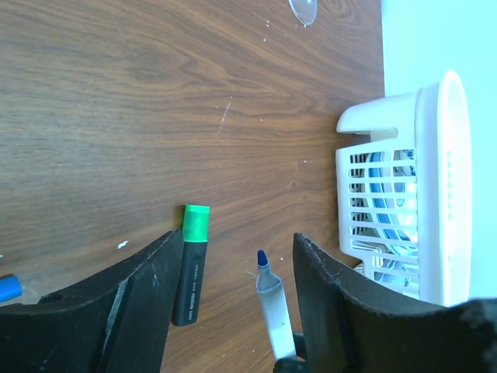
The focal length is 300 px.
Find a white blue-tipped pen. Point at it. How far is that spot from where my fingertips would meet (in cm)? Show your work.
Where the fingertips would meet: at (236, 239), depth ≈ 14.8 cm
White blue-tipped pen: at (269, 284), depth ≈ 13.8 cm
Forward = object depth - fingertip depth = 13.8 - 14.8 = -1.0 cm
Right of the fingertips ≈ 1.6 cm
Down from the fingertips ≈ 1.9 cm
Straight-line distance = √(forward² + right² + down²) = √((-1.0)² + 1.6² + 1.9²) = 2.7 cm
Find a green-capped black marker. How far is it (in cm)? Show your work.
Position in the image: (196, 221)
Opposite edges: (184, 325), (198, 205)
Apparent span = √((198 - 184)² + (325 - 205)²) = 121 px
Physical span ≈ 10.4 cm
Distance = focal length × physical span / apparent span = 300 × 10.4 / 121 = 25.8 cm
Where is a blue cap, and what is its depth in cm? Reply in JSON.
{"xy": [14, 291], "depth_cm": 17.2}
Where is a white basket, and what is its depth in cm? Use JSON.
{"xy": [404, 182], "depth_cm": 40.7}
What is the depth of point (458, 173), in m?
0.613
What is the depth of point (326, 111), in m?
0.480
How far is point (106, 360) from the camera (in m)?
0.069
